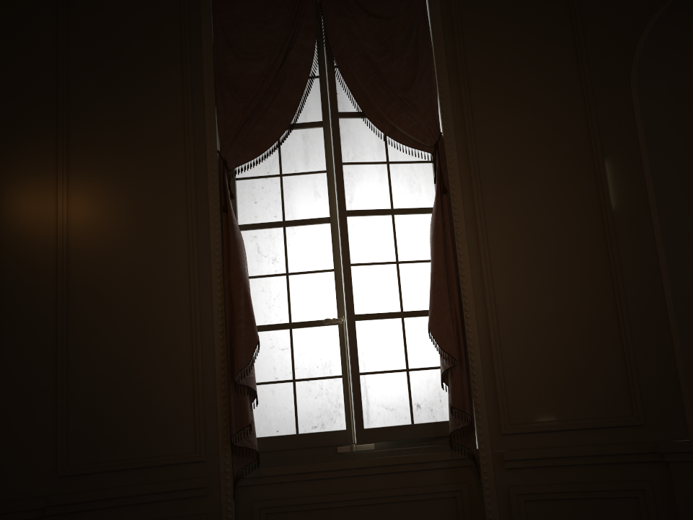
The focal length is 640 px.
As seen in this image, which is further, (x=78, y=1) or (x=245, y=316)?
(x=78, y=1)

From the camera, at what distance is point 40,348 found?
128 inches

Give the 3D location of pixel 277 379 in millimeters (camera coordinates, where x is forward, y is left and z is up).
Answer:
(3704, 401, -690)

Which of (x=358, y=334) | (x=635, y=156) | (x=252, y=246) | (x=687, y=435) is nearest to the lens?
(x=687, y=435)

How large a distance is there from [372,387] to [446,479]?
2.17 feet

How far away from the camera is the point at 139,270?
3499mm

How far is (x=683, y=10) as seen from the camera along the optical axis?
132 inches

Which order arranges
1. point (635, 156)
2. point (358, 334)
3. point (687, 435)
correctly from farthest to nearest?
point (358, 334)
point (635, 156)
point (687, 435)

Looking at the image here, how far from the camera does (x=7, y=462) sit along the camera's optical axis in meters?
3.07

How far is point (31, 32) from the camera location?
3.61 metres

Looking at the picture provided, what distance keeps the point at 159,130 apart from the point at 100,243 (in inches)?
28.8

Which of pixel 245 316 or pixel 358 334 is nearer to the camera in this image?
pixel 245 316

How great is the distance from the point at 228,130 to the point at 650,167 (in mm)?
2320

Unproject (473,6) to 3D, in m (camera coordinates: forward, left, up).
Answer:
(3.79, -0.75, 1.49)

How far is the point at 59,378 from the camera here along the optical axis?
323 centimetres

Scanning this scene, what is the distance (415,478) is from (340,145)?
1.99 metres

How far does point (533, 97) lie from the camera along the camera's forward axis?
3.56 meters

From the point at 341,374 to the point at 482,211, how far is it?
123 cm

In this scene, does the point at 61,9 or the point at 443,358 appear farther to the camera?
the point at 61,9

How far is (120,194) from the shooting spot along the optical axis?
3.57 meters

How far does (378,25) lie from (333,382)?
215 cm

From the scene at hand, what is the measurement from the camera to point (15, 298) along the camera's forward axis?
325 centimetres

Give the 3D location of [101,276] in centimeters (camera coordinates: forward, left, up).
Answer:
(343, 129, -9)
